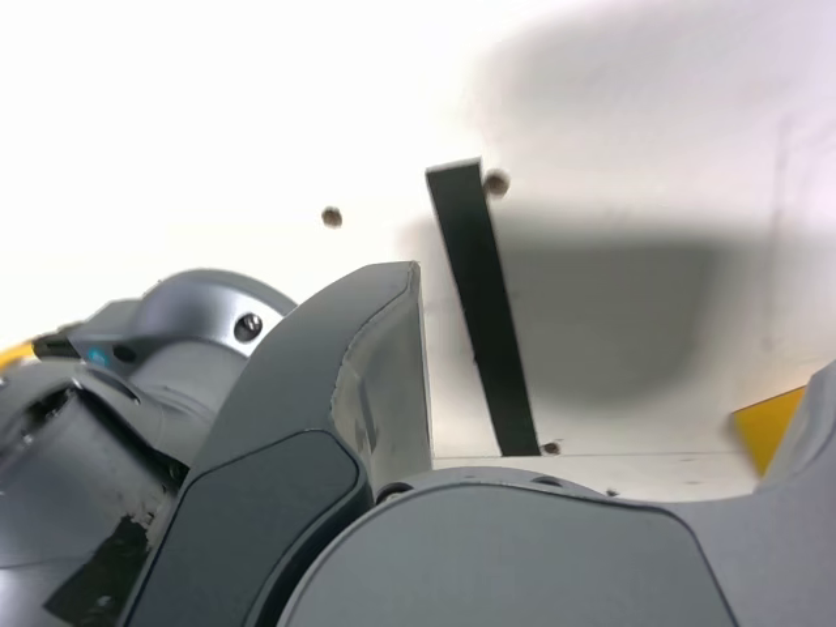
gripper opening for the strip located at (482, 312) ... 1.9 cm
